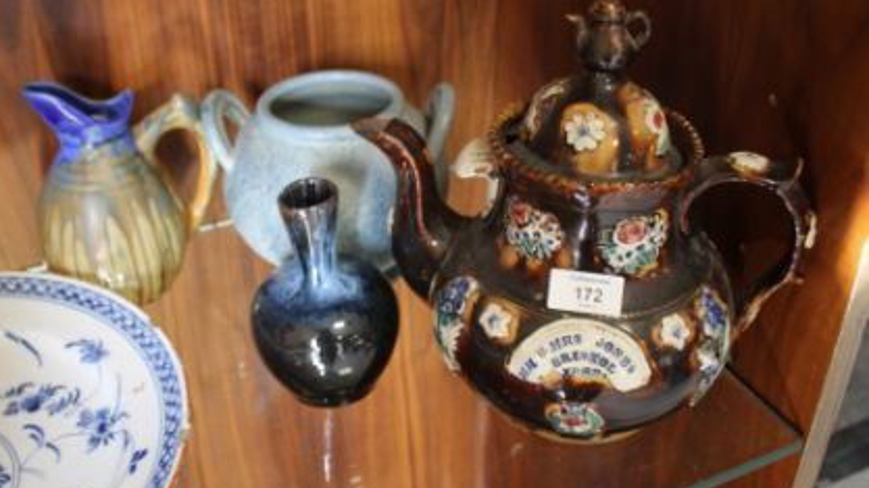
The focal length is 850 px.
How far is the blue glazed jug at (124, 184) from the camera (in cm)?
57.7
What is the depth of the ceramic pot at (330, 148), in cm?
58.3
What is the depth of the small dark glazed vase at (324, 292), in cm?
54.2
